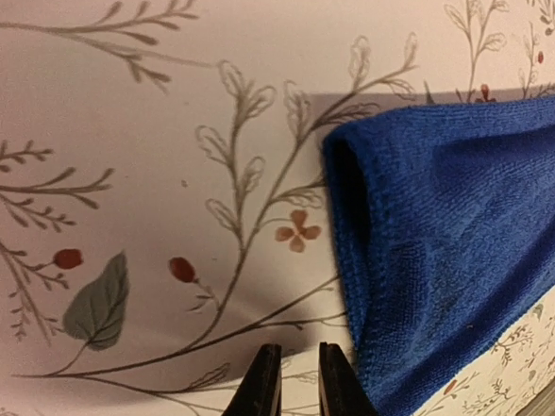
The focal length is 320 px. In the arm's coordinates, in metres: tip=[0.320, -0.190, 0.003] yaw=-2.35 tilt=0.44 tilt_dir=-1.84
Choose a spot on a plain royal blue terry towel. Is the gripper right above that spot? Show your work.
Plain royal blue terry towel: pixel (466, 207)
Where the gripper would land: (295, 348)
Offset right in the picture ≈ 0.049 m
Offset up in the picture ≈ 0.047 m
Picture right, in the arm's axes = (cos(yaw), sin(yaw)) = (cos(-2.35), sin(-2.35)) = (-0.703, -0.711)
Picture up, in the arm's axes = (-sin(yaw), cos(yaw)) = (0.711, -0.703)
Move = offset right × picture right + offset up × picture up = 0.049 × (-0.703, -0.711) + 0.047 × (0.711, -0.703) = (-0.001, -0.068) m
Goal = tip + move = (0.320, -0.190) + (-0.001, -0.068) = (0.319, -0.258) m
Length of the move = √((-0.001)² + (-0.068)²) = 0.068 m
Lined up (within 0.02 m)? 0.068 ≥ 0.02, so no
